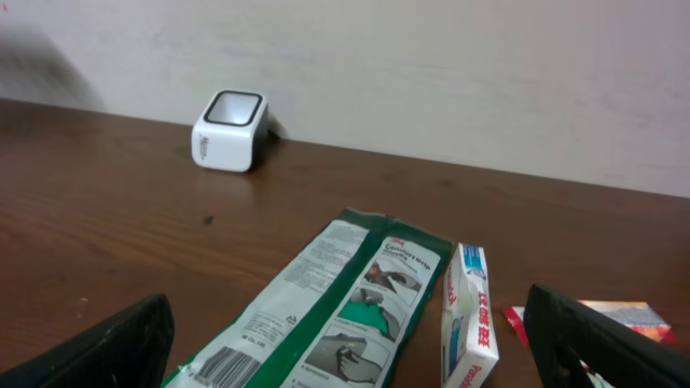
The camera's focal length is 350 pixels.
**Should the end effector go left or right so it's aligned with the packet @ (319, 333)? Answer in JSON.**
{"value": "left"}

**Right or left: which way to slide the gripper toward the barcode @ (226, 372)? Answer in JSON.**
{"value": "left"}

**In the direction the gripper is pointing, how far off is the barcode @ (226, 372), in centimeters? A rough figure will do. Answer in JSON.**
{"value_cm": 9}

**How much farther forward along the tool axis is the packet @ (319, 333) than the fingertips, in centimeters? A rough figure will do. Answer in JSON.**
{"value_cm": 13}

